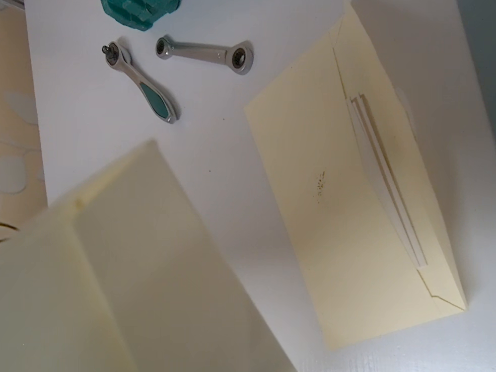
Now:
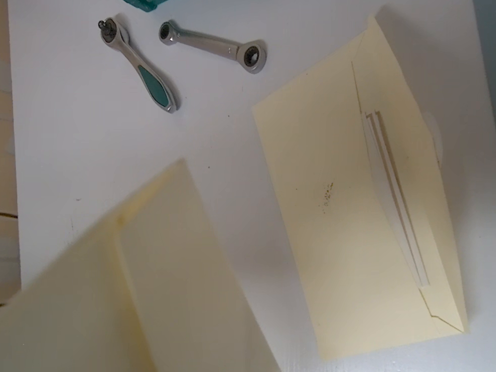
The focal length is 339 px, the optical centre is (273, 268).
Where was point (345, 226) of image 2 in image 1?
[339, 213]
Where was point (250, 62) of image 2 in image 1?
[238, 64]
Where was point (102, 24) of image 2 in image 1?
[106, 49]
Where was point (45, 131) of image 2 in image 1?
[67, 155]
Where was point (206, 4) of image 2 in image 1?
[196, 15]
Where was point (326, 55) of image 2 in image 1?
[308, 46]
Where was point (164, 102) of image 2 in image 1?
[165, 114]
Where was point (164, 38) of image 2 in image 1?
[160, 53]
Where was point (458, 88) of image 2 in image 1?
[440, 59]
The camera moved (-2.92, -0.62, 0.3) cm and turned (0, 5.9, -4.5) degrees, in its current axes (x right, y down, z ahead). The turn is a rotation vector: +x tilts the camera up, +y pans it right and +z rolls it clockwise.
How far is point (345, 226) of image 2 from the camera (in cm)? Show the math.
Same point in image 1: (339, 213)
Lens distortion: small
With the camera's turn undone = (339, 213) rotated by (0, -5.9, 4.5) degrees = (307, 218)
Shift in x = 307 − 345 = -38 px
Pixels from centre = 307 − 273 = 34 px
Depth = (focal length × move right − pixels from centre × move ahead) / shift = (339 × (-2.92) − 34 × 0.3) / (-38) = (-989.88 − 10.2) / (-38) = -1000.08 / (-38) = 26.3 cm
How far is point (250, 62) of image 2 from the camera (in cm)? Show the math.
Same point in image 1: (238, 64)
Lens distortion: small, but non-square pixels can throw off triangulation
Estimated depth ≈ 30.9 cm
